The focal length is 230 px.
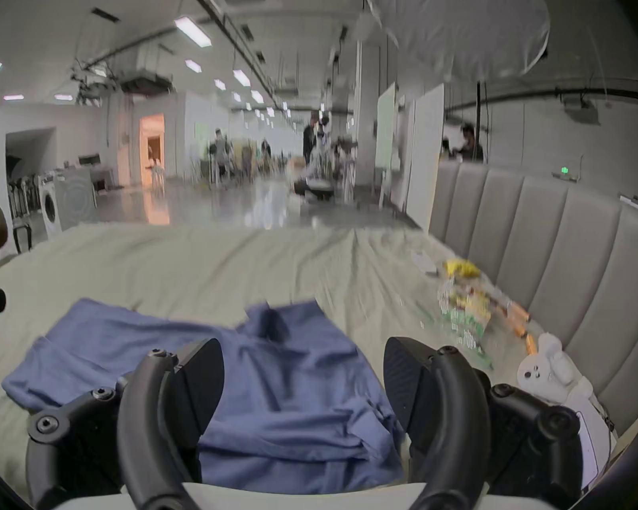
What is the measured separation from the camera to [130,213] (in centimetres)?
298.2

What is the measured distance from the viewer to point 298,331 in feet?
1.303

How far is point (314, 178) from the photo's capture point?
3934mm

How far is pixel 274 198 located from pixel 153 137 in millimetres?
5273

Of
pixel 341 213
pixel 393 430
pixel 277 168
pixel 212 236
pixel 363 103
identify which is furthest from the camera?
pixel 277 168

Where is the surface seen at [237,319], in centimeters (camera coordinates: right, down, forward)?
(-15.9, 12.9, 41.5)

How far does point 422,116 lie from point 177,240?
10.362ft

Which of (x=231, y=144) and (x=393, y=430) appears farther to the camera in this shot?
(x=231, y=144)

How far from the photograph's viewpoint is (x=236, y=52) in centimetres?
461.7

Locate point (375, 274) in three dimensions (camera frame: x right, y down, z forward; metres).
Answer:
(0.159, 0.054, 0.621)

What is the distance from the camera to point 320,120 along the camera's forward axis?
3519 millimetres

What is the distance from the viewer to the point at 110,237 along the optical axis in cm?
70.6

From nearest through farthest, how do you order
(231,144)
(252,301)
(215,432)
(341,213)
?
(215,432)
(252,301)
(341,213)
(231,144)

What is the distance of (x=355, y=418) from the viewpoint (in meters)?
0.249

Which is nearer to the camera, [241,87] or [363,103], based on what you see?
[363,103]

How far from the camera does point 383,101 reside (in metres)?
3.548

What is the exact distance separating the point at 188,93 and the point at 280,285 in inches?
303.92

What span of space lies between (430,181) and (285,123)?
5947 millimetres

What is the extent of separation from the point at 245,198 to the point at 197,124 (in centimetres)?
433.3

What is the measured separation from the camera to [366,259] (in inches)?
27.76

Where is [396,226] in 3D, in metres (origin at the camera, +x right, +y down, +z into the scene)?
(1.043, -0.370, 2.915)

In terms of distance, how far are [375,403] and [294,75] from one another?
27.358ft
